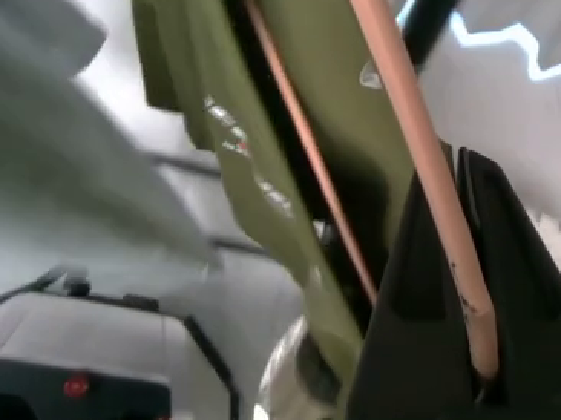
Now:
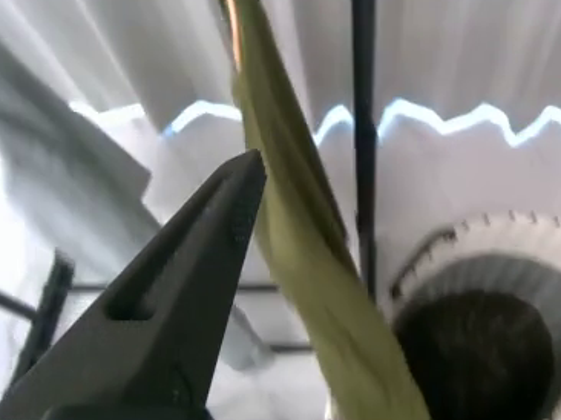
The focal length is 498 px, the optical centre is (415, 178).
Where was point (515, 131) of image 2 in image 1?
[543, 65]
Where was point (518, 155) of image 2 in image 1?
[536, 93]
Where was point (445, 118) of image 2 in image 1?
[471, 30]
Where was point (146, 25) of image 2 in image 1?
out of view
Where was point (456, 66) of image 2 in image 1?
out of view
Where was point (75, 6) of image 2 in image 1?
out of view
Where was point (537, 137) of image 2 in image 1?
out of view
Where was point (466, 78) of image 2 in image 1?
out of view
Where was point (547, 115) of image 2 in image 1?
out of view
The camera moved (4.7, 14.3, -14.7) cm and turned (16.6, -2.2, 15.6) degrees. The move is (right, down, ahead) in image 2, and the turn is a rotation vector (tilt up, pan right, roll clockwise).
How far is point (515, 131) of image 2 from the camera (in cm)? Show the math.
In image 1: (543, 65)
Lens distortion: small
Corrected for the turn = (543, 65) rotated by (-16.6, 2.2, -15.6) degrees = (544, 177)
Disparity in y = 177 - 131 = 46 px
Pixels from centre = 177 - 178 = -1 px
Depth = (focal length * move down - pixels from centre * move ahead) / disparity = (498 * 14.3 - (-1) * (-14.7)) / 46 = (7121.4 - 14.7) / 46 = 7106.7 / 46 = 154.5 cm
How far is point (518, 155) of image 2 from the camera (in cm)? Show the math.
In image 1: (536, 93)
Lens distortion: small
Corrected for the turn = (536, 93) rotated by (-16.6, 2.2, -15.6) degrees = (546, 205)
Disparity in y = 205 - 155 = 50 px
Pixels from centre = 205 - 178 = 27 px
Depth = (focal length * move down - pixels from centre * move ahead) / disparity = (498 * 14.3 - 27 * (-14.7)) / 50 = (7121.4 - (-396.9)) / 50 = 7518.3 / 50 = 150.4 cm
